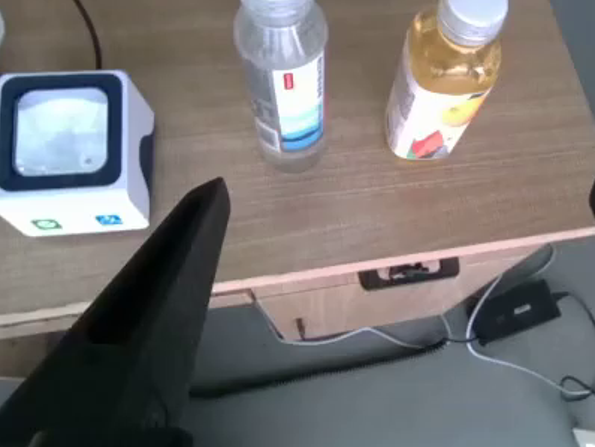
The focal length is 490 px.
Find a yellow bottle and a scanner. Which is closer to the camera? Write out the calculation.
Yellow bottle: at (444, 71), depth ≈ 31.1 cm
Scanner: at (62, 151), depth ≈ 35.8 cm
Depths: 31.1 < 35.8
Closer to the camera: yellow bottle
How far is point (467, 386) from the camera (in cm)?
109.3
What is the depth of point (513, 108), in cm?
48.5
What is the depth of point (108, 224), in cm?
38.4
